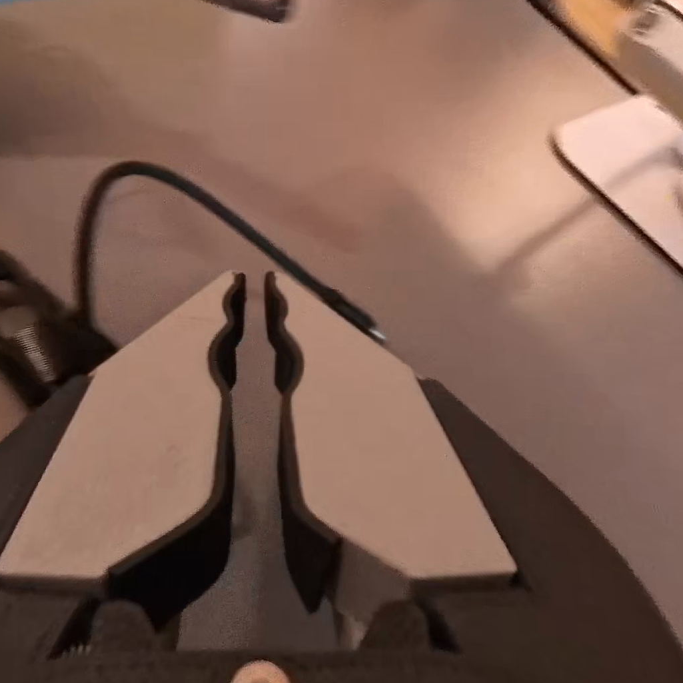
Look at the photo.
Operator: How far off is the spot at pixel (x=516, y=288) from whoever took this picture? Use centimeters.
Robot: 28.6 centimeters.
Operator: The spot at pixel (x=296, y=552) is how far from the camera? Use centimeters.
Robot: 7.7 centimeters.
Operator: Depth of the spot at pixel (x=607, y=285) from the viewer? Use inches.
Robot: 12.4 inches.
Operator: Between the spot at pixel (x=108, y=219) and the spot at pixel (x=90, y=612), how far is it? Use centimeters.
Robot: 18.9 centimeters.
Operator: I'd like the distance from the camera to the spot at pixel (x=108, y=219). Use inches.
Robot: 8.4 inches.
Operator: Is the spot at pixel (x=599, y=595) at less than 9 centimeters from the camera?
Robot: Yep.
